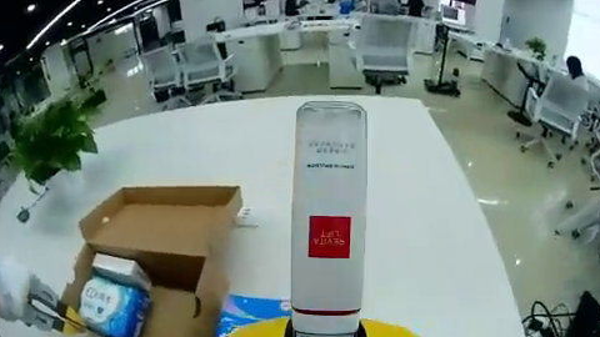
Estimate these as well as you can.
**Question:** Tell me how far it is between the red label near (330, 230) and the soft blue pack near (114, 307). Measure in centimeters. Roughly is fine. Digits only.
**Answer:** 41

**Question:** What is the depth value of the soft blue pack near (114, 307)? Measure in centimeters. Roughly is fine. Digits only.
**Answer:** 30

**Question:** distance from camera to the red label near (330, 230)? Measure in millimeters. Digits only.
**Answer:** 95

